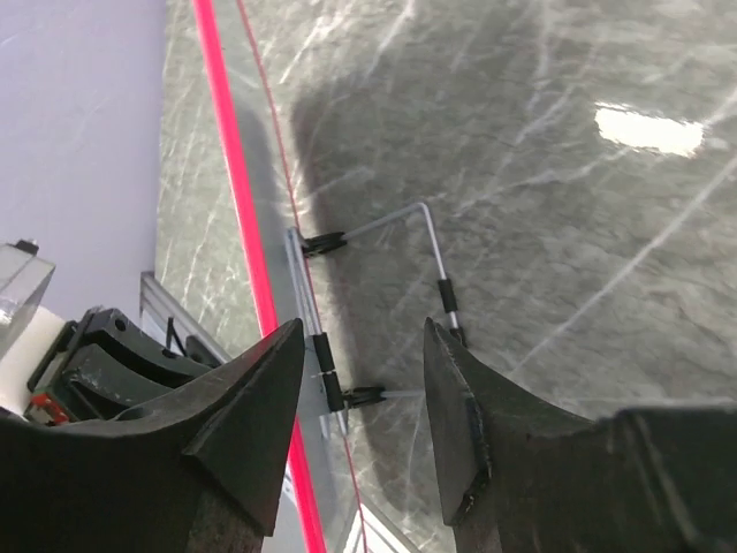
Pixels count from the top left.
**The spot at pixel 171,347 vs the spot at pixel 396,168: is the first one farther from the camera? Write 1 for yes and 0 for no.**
1

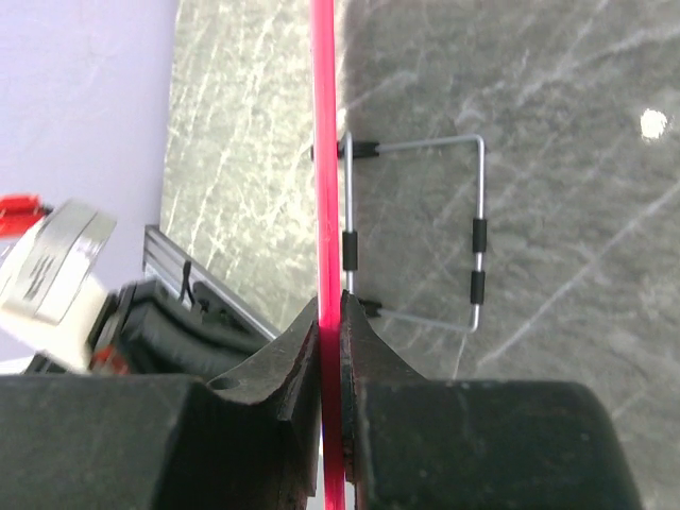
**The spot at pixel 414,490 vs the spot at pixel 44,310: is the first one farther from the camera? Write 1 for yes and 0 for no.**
0

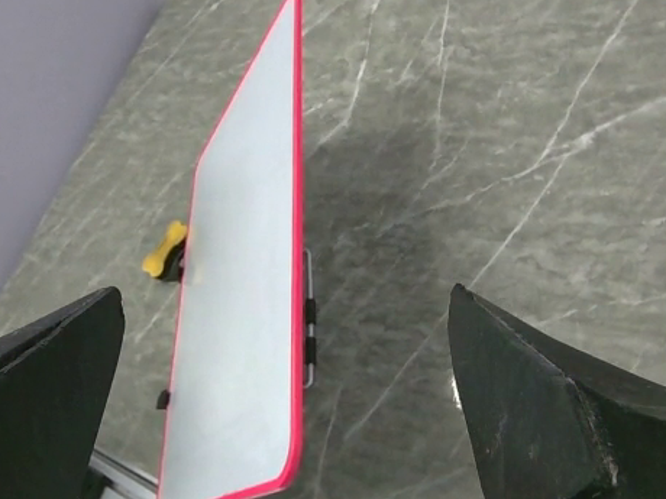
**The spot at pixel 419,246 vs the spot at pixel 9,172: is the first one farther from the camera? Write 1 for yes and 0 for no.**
0

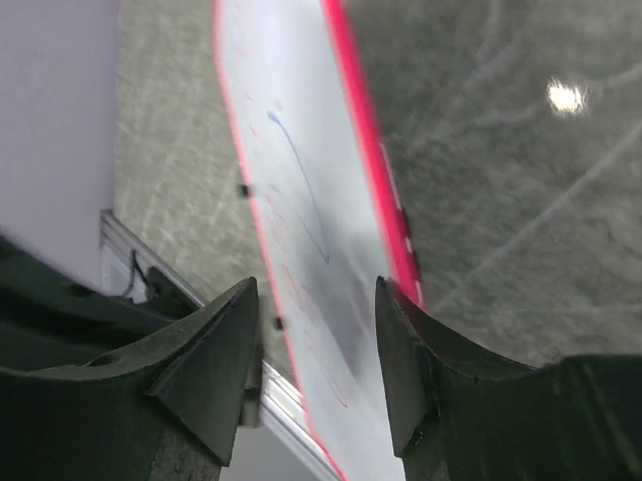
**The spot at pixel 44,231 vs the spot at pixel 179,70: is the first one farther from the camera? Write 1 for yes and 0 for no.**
1

